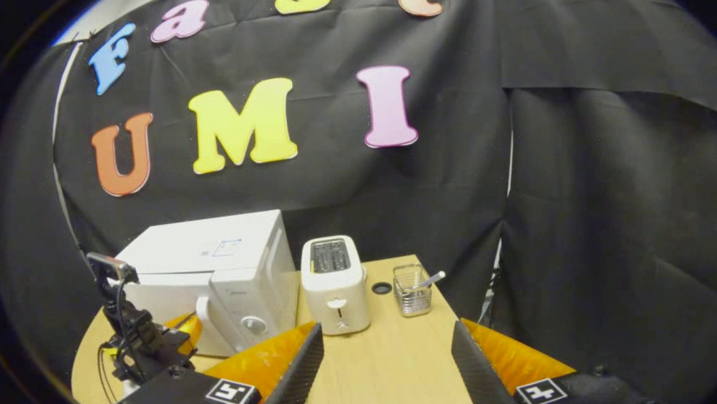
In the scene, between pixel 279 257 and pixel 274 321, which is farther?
pixel 279 257

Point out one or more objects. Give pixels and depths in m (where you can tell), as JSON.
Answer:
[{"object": "silvery wire holder", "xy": [413, 294]}, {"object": "cream-white toaster", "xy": [335, 284], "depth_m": 0.474}, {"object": "wooden table", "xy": [384, 401], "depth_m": 0.332}]

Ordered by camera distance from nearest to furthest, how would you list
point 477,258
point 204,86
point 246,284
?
point 246,284
point 204,86
point 477,258

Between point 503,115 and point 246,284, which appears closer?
point 246,284

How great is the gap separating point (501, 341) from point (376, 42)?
941 millimetres

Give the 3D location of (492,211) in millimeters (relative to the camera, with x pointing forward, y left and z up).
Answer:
(906, -500, -32)

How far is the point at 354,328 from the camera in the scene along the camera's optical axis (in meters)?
0.508

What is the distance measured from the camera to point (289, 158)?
81.1 centimetres

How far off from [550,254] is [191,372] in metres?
0.924

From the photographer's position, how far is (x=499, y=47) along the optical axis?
0.709 metres

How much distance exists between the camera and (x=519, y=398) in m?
0.051

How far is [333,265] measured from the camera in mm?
542

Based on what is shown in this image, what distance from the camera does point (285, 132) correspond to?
0.792 metres

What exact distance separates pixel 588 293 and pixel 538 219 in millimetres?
330

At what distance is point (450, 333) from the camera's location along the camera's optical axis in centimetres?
47.4

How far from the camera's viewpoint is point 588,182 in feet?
1.643

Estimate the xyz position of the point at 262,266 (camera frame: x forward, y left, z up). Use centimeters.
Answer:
(42.4, 16.8, -12.3)

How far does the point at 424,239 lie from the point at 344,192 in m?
0.344
